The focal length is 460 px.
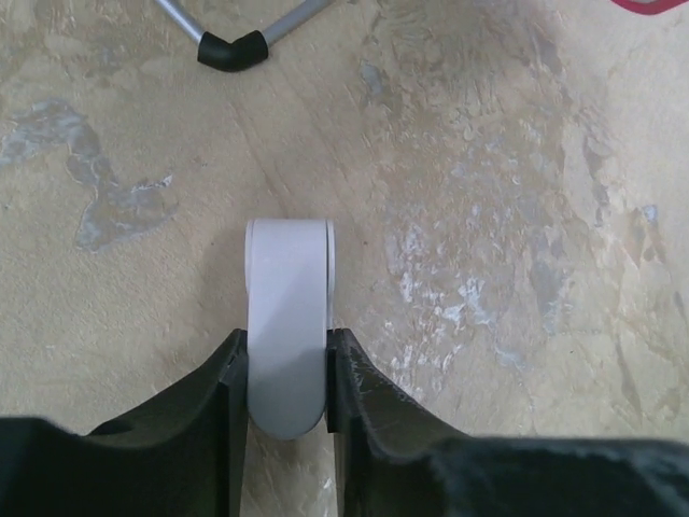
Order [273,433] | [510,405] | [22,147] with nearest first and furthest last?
[273,433] → [22,147] → [510,405]

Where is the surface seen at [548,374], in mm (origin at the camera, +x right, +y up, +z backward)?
(83, -47, -192)

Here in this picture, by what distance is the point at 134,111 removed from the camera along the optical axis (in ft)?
0.523

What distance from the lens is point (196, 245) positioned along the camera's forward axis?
0.515ft

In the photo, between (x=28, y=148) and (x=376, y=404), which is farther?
(x=28, y=148)

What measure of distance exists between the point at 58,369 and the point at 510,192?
185 millimetres

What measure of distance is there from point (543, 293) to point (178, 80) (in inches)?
6.65

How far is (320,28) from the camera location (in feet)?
0.626

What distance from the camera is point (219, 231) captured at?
16.0cm

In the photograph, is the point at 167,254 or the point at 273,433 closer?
the point at 273,433

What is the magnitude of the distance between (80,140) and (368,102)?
0.109 metres

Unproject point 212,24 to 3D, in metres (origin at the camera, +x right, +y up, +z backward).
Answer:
(-0.051, 0.090, -0.175)

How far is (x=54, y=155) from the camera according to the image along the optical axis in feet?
0.485

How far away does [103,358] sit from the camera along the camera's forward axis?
141 mm

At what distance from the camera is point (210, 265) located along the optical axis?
0.157m

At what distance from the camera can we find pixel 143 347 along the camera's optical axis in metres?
0.145

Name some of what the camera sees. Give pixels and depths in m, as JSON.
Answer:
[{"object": "mottled tabletop", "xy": [20, 270], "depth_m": 0.138}]

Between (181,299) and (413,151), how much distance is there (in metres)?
0.109
